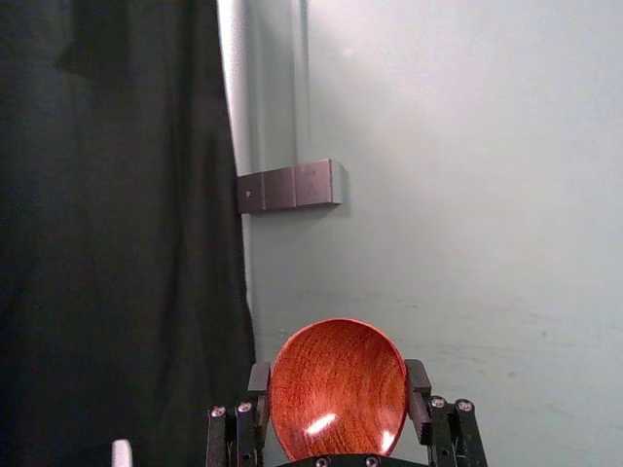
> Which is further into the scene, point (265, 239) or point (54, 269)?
point (265, 239)
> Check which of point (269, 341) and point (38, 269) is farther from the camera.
point (269, 341)
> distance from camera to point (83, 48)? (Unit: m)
0.74
